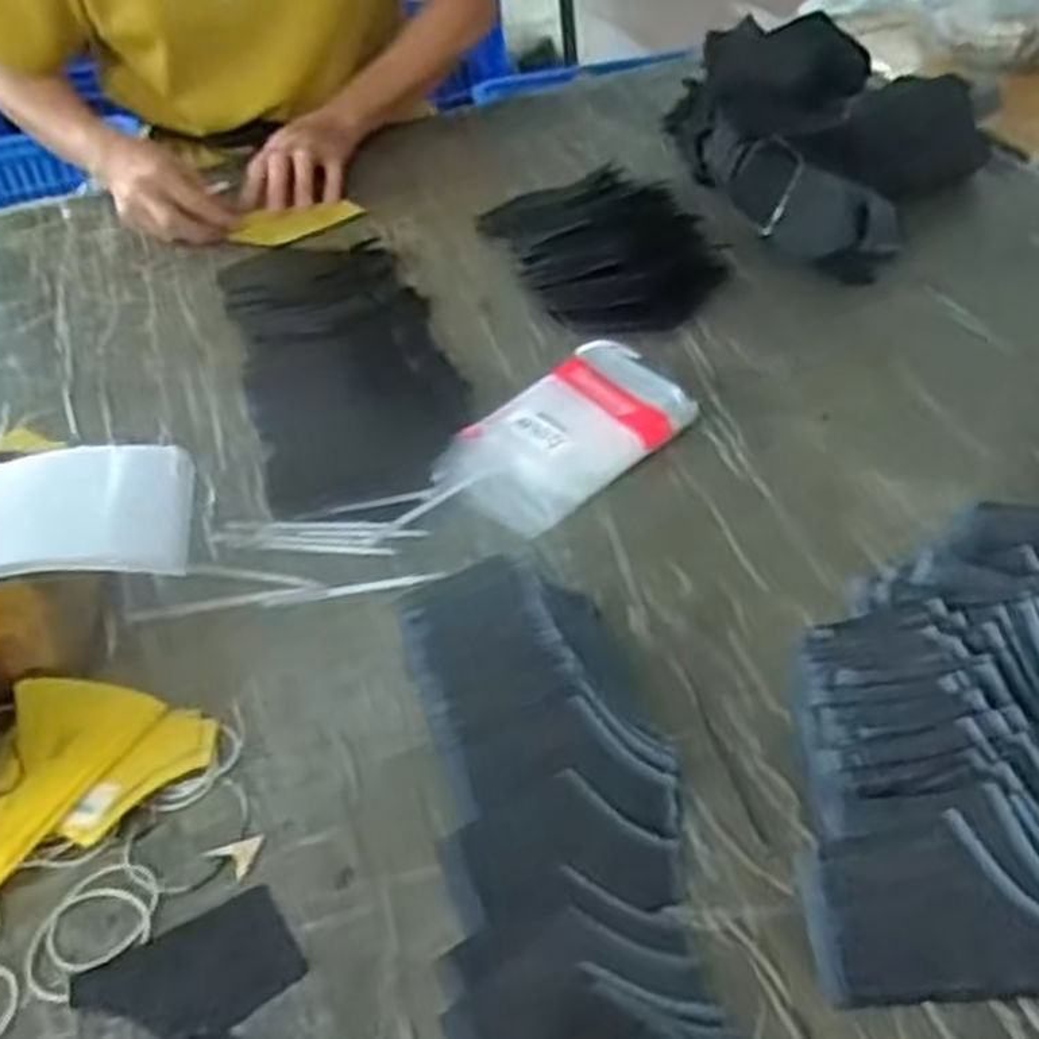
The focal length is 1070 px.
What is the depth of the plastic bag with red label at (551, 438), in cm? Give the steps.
Edges: (472, 504), (654, 369)
Real span ≈ 15.9 cm
Span in the image = sqrt((654 - 472)^2 + (504 - 369)^2) = 227 px
Depth = focal length * real span / span in the image = 1070 * 15.9 / 227 = 74.9 cm
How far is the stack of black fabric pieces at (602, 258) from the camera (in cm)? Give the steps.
Edges: (558, 185), (675, 327)
Real span ≈ 15.9 cm
Span in the image = sqrt((675 - 558)^2 + (327 - 185)^2) = 184 px
Depth = focal length * real span / span in the image = 1070 * 15.9 / 184 = 92.5 cm
